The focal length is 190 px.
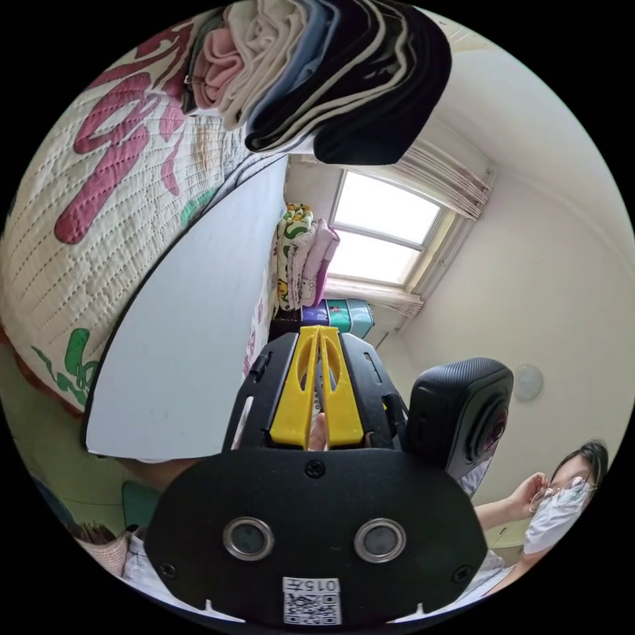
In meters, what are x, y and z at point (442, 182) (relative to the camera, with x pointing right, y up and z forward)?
(1.813, 2.063, 1.876)

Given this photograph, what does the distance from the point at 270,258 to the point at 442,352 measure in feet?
10.921

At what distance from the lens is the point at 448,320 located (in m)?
2.937

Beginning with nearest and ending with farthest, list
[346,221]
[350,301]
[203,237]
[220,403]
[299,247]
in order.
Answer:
[203,237] → [220,403] → [299,247] → [346,221] → [350,301]

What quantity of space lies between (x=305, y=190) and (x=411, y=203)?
1.732m

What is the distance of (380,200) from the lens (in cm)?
240.8

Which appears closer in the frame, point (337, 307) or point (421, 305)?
point (337, 307)

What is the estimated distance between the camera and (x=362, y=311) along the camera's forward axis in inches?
120.46

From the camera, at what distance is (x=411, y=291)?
3561mm

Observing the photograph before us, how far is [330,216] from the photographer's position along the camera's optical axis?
95.51 inches

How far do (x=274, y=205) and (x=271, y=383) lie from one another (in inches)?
50.07

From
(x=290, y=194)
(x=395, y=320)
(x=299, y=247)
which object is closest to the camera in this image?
(x=299, y=247)

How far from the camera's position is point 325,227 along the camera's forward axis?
1917 mm

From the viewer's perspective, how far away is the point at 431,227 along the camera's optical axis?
2.792 meters

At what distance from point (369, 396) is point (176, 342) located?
11.17 inches

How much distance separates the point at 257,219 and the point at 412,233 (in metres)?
3.195

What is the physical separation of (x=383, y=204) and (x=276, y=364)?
10.522 feet

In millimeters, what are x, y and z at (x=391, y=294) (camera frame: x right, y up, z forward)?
(1375, 557, 3364)

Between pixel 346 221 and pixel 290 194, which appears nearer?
pixel 290 194

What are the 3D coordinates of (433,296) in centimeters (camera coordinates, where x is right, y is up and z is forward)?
(236.1, 57.5, 338.8)

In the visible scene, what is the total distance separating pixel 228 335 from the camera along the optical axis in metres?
0.484

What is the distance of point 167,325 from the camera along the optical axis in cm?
20.5

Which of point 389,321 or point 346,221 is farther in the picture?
point 389,321
